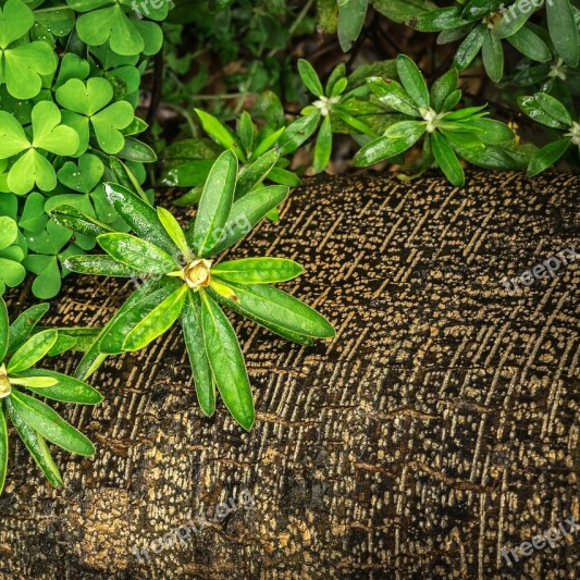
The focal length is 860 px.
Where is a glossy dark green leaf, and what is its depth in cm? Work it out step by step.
Position in the image: (226, 362)
Opposite edges: (204, 293), (248, 430)
Span in pixels = √((248 − 204)² + (430 − 293)²) = 144 px
Physical span ≈ 7.1 cm
Depth = focal length × physical span / span in pixels = 860 × 7.1 / 144 = 42.4 cm
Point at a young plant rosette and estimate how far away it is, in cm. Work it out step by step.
Position in the image: (196, 283)
Opposite edges: (107, 194), (309, 344)
Span in pixels = √((309 − 107)² + (344 − 194)²) = 252 px
Physical span ≈ 12.8 cm
Depth = focal length × physical span / span in pixels = 860 × 12.8 / 252 = 43.7 cm
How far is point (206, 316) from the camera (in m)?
0.434
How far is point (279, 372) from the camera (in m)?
0.442
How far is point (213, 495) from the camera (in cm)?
43.5
